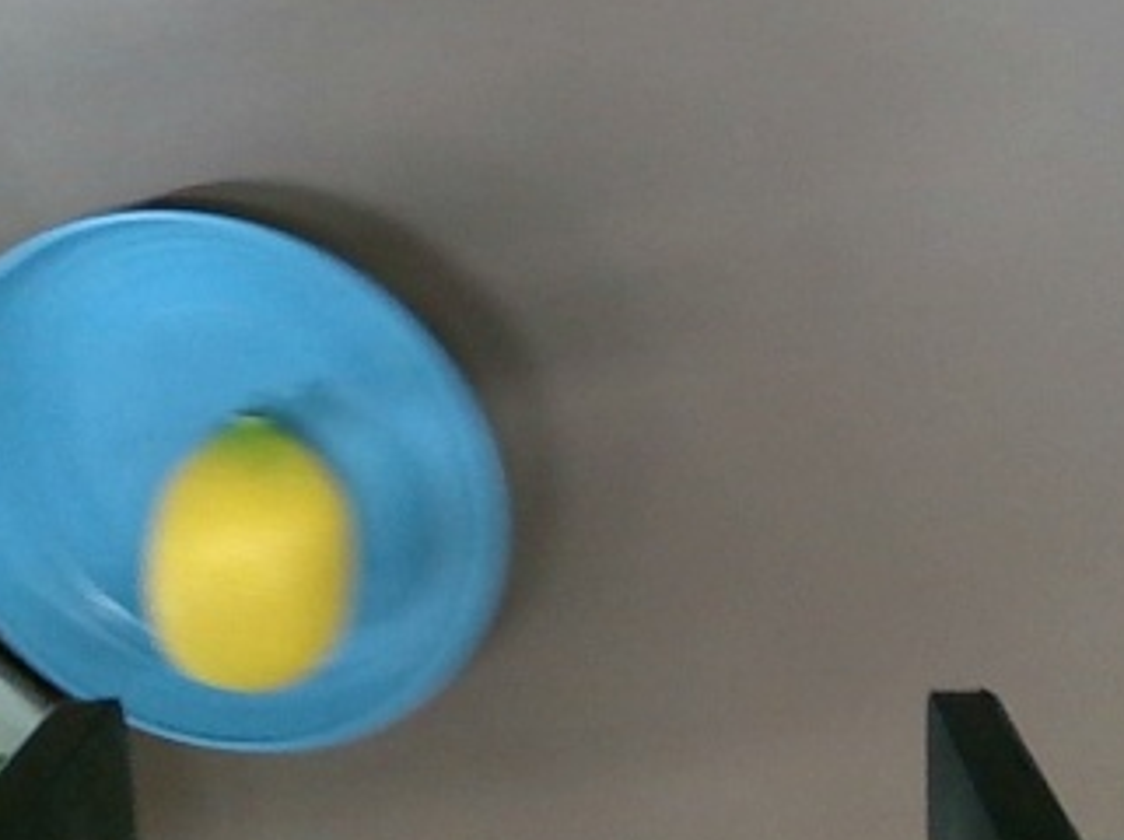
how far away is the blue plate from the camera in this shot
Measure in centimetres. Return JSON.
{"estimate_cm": 46.7}
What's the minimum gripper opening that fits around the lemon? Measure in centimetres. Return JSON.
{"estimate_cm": 6.5}
